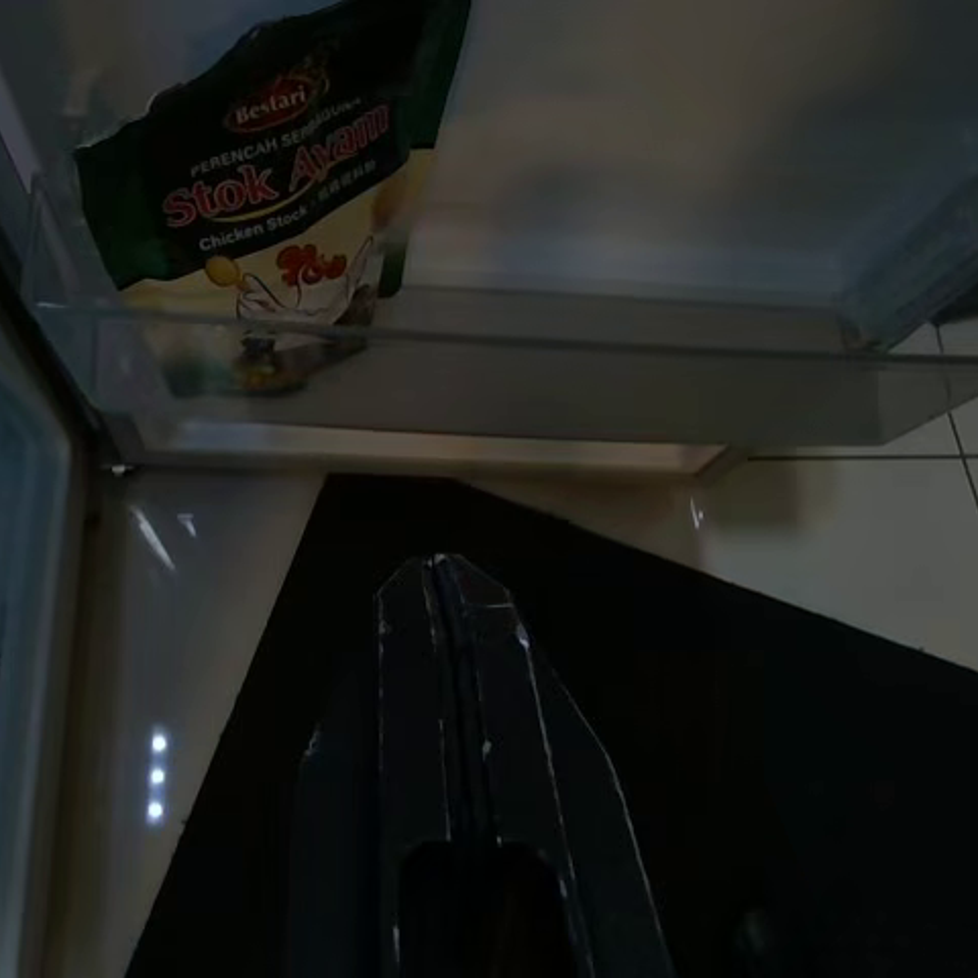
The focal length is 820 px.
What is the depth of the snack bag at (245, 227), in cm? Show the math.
True size ~ 14.3 cm
Endpoints: (132, 302), (446, 97)
Size in pixels = sqrt((446 - 132)**2 + (302 - 97)**2) = 375 px
Depth = focal length * true size / size in pixels = 820 * 14.3 / 375 = 31.3 cm
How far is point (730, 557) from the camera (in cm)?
74.7
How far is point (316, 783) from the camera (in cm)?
7.5
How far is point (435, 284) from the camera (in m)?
0.42
